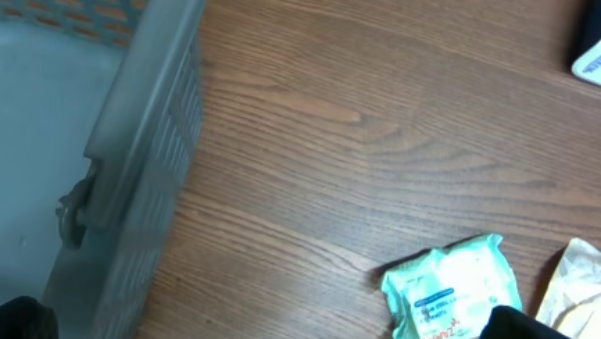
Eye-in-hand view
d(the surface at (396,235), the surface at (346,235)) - 2 inches.
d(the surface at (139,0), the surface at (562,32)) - 15 inches.
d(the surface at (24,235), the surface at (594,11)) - 22 inches.
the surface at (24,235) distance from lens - 14 inches.
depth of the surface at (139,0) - 12 inches.
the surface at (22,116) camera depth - 15 inches.
